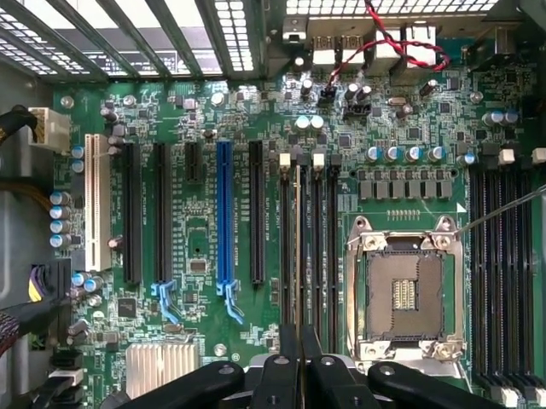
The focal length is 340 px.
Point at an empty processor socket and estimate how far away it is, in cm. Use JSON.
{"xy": [403, 293], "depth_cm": 22.0}
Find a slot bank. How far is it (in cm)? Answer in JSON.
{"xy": [316, 247], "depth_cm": 21.8}
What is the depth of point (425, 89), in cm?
21.5
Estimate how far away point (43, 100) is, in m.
0.220
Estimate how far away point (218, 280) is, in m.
0.213
